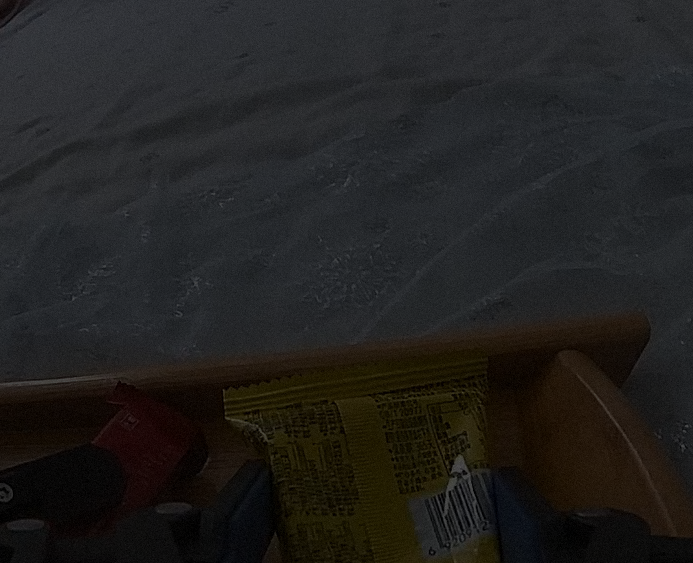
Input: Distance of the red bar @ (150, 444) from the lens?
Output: 0.200 m
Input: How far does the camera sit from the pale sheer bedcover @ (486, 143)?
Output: 0.324 m
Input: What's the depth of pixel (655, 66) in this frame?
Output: 0.378 m
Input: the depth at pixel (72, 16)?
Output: 0.862 m
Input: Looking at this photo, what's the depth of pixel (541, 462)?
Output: 0.179 m
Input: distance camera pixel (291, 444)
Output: 0.145 m
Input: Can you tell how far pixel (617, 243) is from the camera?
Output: 0.243 m
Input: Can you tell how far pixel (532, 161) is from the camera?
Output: 0.300 m
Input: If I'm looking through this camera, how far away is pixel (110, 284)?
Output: 0.293 m
